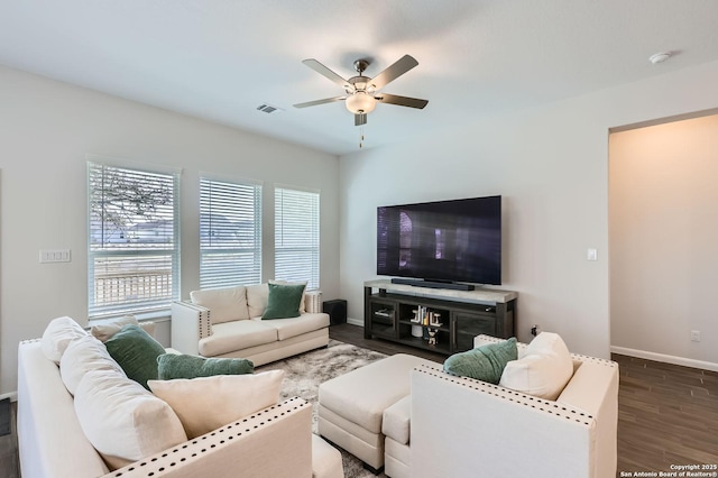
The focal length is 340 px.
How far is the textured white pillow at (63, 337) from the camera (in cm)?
190.2
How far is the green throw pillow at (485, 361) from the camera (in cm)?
169.5
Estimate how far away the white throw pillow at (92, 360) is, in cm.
152.0
